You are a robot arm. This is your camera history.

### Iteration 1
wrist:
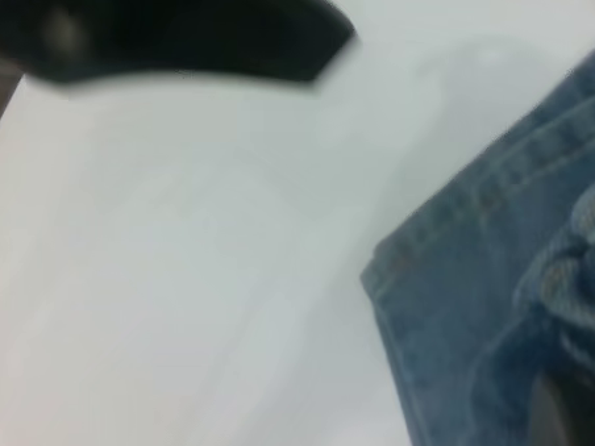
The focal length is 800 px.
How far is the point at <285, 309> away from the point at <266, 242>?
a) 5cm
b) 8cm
a
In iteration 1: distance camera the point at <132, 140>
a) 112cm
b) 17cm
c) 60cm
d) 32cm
c

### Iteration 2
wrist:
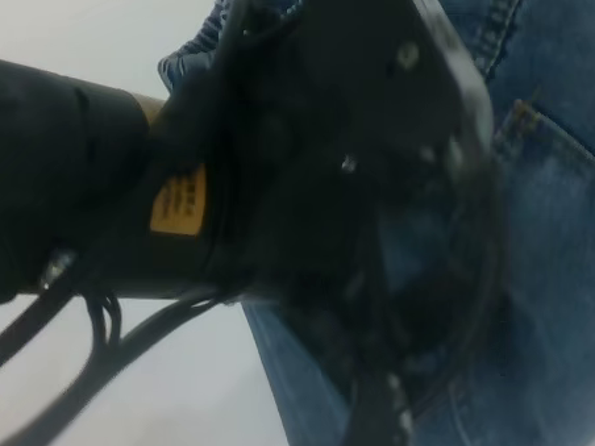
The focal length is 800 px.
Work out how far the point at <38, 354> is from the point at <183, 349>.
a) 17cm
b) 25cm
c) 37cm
a
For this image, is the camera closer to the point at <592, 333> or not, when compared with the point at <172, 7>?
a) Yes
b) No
a
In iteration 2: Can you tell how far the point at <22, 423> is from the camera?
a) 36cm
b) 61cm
b
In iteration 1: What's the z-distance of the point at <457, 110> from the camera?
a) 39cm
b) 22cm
a
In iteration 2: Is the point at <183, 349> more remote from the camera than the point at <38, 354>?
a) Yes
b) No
b
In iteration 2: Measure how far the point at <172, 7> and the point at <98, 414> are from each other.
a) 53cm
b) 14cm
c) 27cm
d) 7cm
c
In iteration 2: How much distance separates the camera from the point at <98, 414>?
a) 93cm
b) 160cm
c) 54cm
c
